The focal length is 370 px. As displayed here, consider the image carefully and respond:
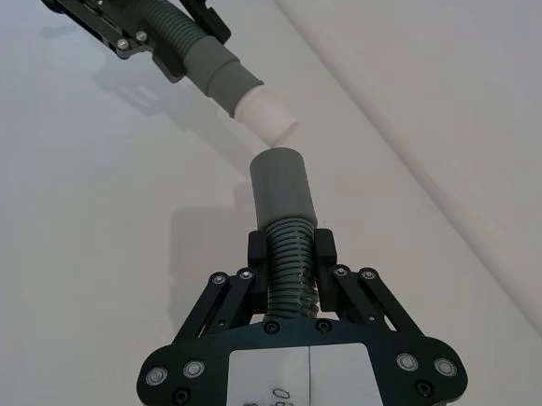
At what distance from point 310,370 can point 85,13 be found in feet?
0.565

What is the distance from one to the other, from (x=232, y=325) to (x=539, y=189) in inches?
12.49

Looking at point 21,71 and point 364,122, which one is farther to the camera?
point 364,122

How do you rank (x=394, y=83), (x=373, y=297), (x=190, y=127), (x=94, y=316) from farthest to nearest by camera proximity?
(x=394, y=83)
(x=190, y=127)
(x=94, y=316)
(x=373, y=297)

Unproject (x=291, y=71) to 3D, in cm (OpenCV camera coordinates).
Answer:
(2.0, -13.3, 37.0)

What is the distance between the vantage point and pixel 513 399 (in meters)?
0.253

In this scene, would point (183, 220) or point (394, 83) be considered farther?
point (394, 83)

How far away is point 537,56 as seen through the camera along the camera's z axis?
0.953 ft

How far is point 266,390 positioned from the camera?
0.098 m

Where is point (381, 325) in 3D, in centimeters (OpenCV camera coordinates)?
(3.7, 4.0, 12.0)

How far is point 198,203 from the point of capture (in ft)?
0.834

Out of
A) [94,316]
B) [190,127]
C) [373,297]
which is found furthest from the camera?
[190,127]

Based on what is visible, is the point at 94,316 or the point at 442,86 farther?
the point at 442,86

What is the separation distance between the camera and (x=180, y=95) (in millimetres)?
303

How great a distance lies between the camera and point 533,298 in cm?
31.2

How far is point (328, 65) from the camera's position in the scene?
1.375 feet

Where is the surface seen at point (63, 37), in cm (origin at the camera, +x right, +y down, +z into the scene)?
(-16.7, -13.3, 29.6)

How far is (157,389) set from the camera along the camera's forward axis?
0.098 m

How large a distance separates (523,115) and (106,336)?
35.9 cm

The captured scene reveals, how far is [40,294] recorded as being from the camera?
0.640 feet

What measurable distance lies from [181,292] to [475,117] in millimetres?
310

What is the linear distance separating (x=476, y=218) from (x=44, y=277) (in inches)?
14.06
